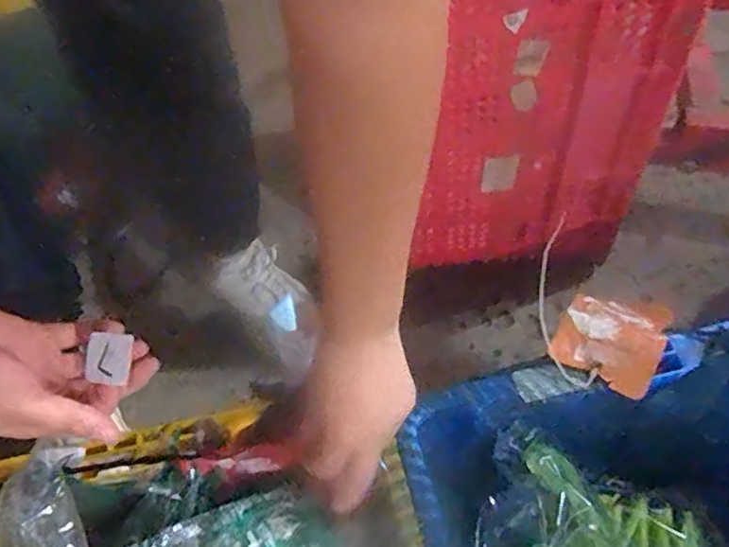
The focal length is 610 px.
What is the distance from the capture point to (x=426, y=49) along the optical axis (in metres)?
0.263

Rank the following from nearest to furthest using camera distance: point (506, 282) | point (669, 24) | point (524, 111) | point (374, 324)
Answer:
point (374, 324) < point (669, 24) < point (524, 111) < point (506, 282)

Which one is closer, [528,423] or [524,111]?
[528,423]

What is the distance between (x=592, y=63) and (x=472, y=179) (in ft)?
0.618

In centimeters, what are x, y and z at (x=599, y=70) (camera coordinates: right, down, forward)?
(23.4, -20.1, 60.0)

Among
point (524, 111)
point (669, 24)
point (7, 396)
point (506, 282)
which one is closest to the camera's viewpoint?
point (7, 396)

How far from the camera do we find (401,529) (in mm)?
431

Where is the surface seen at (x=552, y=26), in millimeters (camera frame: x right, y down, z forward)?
(171, -224, 549)

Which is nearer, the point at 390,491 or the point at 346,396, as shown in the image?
the point at 346,396

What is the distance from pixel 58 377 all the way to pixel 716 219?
0.918 metres

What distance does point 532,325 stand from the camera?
0.836 m

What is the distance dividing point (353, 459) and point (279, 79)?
0.766 feet

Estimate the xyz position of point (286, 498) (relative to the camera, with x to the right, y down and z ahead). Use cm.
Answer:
(-5.8, 16.7, 45.1)

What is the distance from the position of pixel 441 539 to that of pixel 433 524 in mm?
11

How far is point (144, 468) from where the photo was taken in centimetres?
45.9

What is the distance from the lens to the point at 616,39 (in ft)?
1.860

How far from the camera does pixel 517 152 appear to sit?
690 mm

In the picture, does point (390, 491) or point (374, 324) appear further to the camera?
point (390, 491)

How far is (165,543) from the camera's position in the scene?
42.2 centimetres

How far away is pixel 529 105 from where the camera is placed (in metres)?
0.632

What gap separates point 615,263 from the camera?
88.1cm

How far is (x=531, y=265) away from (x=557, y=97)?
0.280 meters

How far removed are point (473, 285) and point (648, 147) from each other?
0.291m
